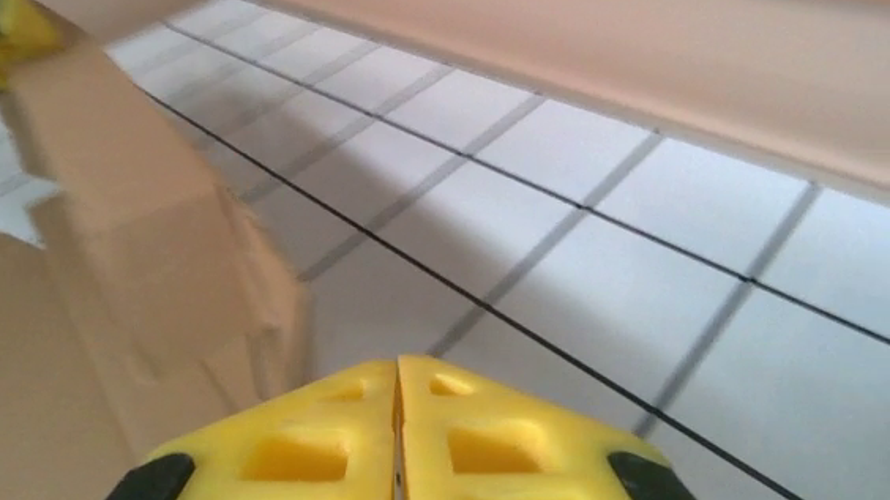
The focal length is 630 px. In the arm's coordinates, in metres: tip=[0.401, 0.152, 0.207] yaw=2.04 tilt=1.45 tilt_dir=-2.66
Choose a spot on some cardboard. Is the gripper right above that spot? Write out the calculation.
Cardboard: pixel (117, 232)
Where the gripper would land: below the picture
Error right in the picture ≈ -0.089 m
Error up in the picture ≈ 0.088 m
Picture right, in the arm's axes = (cos(yaw), sin(yaw)) = (cos(2.04), sin(2.04)) = (-0.452, 0.892)
Picture up, in the arm's axes = (-sin(yaw), cos(yaw)) = (-0.892, -0.452)
Move = error right × picture right + error up × picture up = -0.089 × (-0.452, 0.892) + 0.088 × (-0.892, -0.452) = (-0.038, -0.119) m
New position = tip + move = (0.401, 0.152) + (-0.038, -0.119) = (0.363, 0.033) m
Length of the move = √((-0.038)² + (-0.119)²) = 0.125 m
Lined up (within 0.02 m)? 0.125 ≥ 0.02, so no
